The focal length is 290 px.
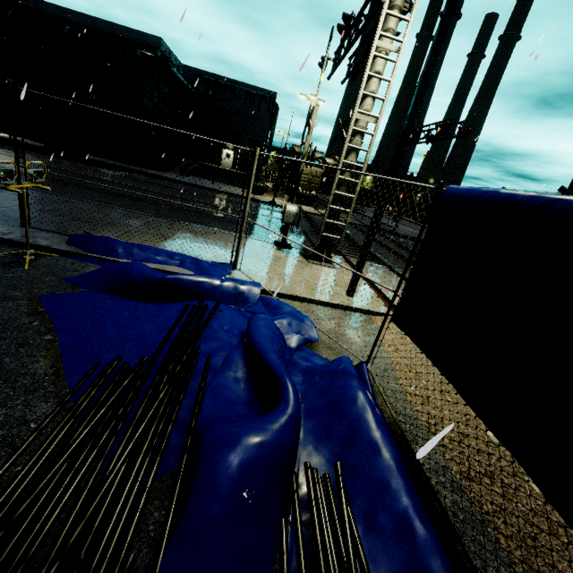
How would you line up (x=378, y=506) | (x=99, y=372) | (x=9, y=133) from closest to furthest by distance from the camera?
1. (x=378, y=506)
2. (x=99, y=372)
3. (x=9, y=133)

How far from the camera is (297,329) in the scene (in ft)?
18.1

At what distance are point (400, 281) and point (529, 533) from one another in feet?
10.1

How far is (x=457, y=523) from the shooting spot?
9.68ft

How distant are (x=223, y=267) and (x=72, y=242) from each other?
3.51 meters

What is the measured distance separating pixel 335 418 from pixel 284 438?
3.41 feet

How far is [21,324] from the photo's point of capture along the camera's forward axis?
4102 millimetres

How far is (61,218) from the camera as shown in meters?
8.27

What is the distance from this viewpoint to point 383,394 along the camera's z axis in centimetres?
430

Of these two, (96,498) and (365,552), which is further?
(365,552)

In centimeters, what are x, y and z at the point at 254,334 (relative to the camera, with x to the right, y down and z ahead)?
(-48, 72, 433)

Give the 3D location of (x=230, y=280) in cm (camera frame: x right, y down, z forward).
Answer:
(-120, -12, 614)

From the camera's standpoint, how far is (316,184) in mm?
32125

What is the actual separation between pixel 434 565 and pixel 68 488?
298 cm

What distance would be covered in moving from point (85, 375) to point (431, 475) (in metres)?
4.30

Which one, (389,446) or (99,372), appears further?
(99,372)

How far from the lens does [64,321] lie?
4.25 meters

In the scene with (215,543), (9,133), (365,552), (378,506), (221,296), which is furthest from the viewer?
(9,133)

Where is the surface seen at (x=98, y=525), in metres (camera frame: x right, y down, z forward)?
(-1.38, 1.76, 2.10)

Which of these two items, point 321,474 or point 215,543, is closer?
point 215,543

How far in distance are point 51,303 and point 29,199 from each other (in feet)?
23.8

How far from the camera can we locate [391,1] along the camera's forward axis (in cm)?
793

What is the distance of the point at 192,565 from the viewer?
6.48 ft
